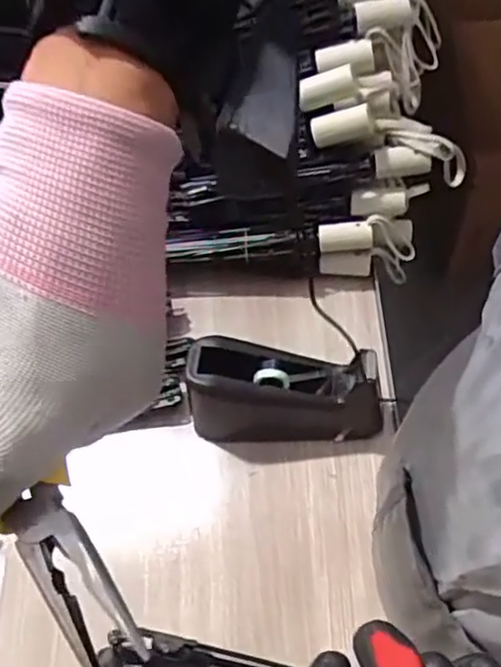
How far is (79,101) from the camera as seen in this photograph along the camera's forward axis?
207mm

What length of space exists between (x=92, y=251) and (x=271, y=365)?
0.448 meters

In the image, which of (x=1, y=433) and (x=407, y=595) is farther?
(x=407, y=595)

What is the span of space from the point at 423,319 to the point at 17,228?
44.32 inches

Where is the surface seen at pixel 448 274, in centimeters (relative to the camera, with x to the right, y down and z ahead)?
(38.0, -11.0, 123.0)

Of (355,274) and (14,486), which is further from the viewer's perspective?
(355,274)

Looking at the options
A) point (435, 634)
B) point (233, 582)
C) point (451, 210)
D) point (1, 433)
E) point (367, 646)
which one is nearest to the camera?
point (1, 433)

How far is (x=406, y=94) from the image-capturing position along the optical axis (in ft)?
2.496

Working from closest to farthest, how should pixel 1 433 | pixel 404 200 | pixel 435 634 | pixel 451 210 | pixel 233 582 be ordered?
pixel 1 433
pixel 435 634
pixel 233 582
pixel 404 200
pixel 451 210

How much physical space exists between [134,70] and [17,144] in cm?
4.4

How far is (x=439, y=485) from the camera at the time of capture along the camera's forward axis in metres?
0.309

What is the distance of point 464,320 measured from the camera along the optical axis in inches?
49.78

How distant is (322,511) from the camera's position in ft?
2.141

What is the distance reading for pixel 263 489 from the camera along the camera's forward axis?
2.174 ft

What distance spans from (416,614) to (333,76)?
554mm

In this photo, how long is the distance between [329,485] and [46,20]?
53.6 cm

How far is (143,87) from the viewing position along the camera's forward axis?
0.211 meters

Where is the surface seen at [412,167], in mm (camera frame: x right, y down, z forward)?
(181, -182, 727)

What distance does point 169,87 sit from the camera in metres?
0.222

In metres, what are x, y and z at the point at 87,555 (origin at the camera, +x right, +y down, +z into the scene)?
(-0.053, 0.073, 0.208)

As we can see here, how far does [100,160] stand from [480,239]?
110.4 centimetres

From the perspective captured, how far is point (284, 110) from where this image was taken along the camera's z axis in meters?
0.236

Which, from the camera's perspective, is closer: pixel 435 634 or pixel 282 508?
pixel 435 634
